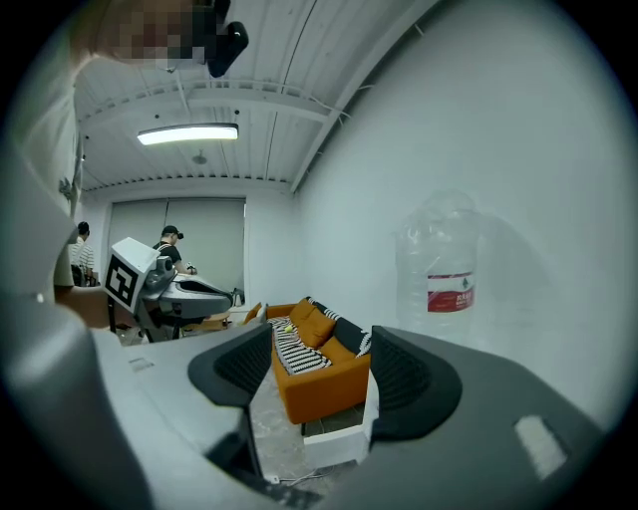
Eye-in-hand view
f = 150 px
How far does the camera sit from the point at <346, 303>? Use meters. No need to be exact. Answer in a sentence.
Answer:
It's roughly 1.4 metres from the lens.
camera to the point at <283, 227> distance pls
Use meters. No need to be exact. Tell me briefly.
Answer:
3.0 metres from the camera.
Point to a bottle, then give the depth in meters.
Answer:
<448, 270>, 0.3 metres
